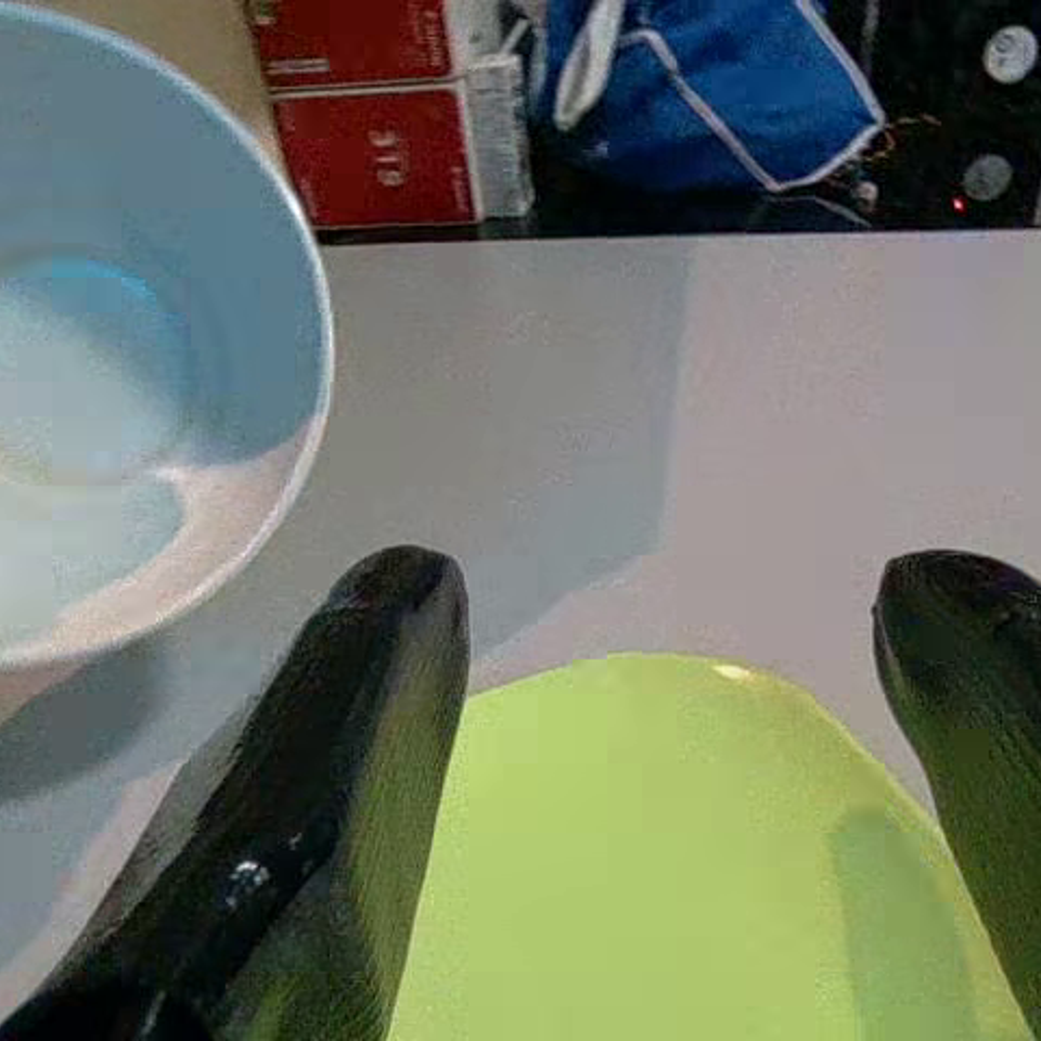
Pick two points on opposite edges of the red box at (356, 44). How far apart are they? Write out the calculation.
Real size ~ 17.1 cm
Edges: (259, 44), (495, 44)
Size in pixels = 495 - 259 = 236 px
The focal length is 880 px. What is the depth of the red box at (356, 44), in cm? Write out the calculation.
Distance from the camera = focal length * real size / size in pixels = 880 * 17.1 / 236 = 63.8 cm
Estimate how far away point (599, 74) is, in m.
0.656
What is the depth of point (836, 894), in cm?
19.8
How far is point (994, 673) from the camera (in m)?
0.075
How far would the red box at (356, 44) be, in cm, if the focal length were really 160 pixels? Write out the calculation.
Distance from the camera = focal length * real size / size in pixels = 160 * 17.1 / 236 = 11.6 cm
